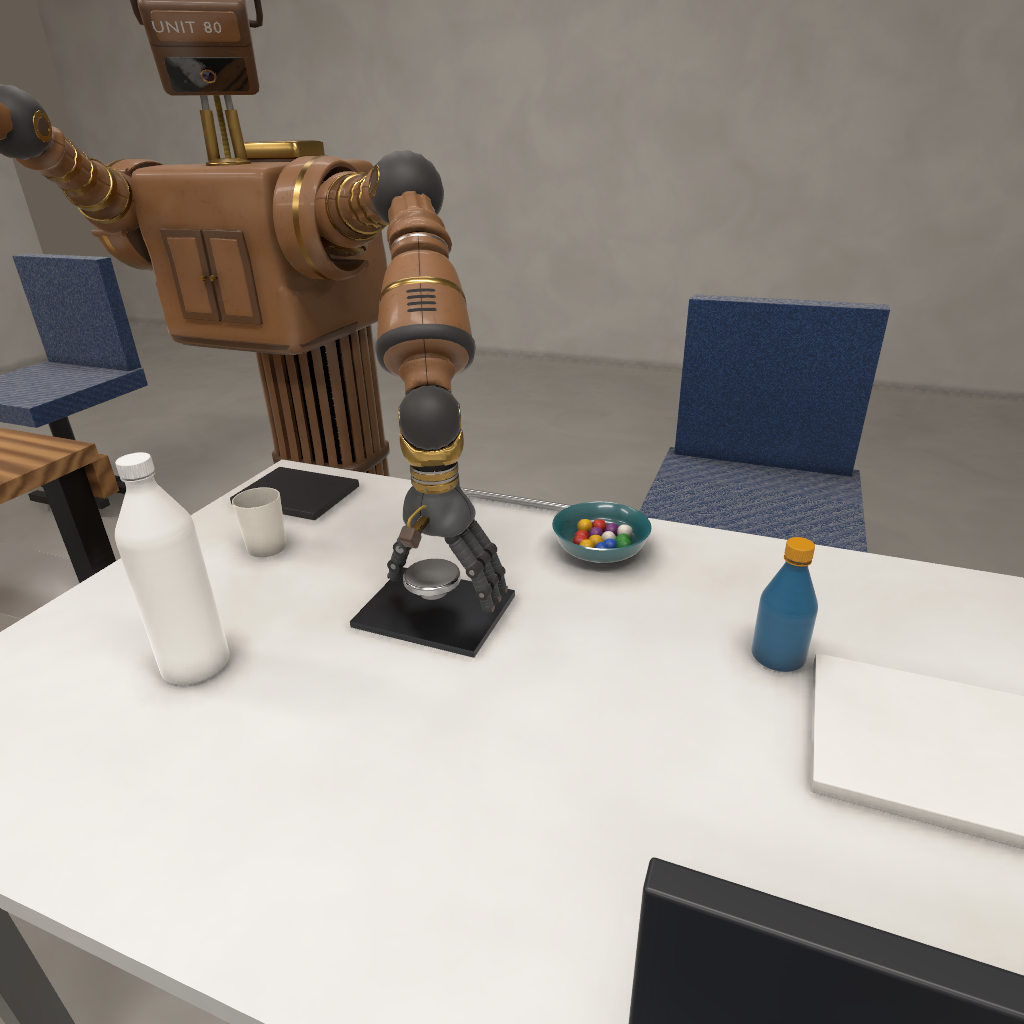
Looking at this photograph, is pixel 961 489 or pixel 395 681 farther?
pixel 961 489

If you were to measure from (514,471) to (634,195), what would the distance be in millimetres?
1977

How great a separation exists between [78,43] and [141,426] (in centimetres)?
320.7

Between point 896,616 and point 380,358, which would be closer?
point 380,358

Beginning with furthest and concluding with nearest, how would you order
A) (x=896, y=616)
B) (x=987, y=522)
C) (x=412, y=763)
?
(x=987, y=522), (x=896, y=616), (x=412, y=763)

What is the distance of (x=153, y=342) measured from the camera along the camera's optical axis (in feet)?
16.90

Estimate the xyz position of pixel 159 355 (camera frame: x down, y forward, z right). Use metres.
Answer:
(-1.084, 4.831, -2.441)

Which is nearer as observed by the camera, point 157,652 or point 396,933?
point 396,933

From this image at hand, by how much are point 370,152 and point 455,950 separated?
4.73 meters

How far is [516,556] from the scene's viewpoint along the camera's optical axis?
1.07 meters

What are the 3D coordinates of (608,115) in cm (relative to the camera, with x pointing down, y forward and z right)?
(-216.8, 381.5, 52.8)

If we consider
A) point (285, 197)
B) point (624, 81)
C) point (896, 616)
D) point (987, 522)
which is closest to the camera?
point (896, 616)

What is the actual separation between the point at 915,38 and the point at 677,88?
1083mm

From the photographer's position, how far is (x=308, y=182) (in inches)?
45.36

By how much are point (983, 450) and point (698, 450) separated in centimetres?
205.0

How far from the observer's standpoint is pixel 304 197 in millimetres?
1151

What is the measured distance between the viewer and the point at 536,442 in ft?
10.88

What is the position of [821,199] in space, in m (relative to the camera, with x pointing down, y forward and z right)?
(-1.626, 3.629, 1.610)

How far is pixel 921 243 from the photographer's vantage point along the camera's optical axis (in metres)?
3.56

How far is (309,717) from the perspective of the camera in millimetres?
784

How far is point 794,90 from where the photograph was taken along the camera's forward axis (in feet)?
11.37

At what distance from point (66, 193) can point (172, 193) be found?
184 mm

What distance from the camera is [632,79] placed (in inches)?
145.56
